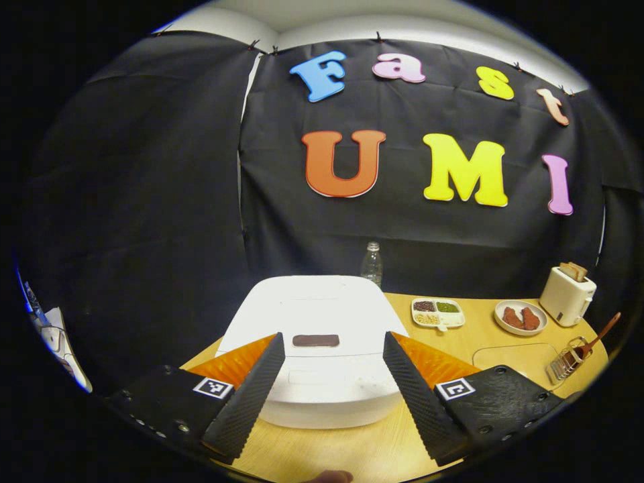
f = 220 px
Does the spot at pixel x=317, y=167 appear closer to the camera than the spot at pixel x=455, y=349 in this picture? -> no
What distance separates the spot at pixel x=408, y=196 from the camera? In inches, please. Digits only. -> 27.2
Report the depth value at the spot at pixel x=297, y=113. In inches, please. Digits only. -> 29.1
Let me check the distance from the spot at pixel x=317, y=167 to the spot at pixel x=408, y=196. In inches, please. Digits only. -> 14.0
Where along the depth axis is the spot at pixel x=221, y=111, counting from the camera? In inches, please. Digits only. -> 25.7
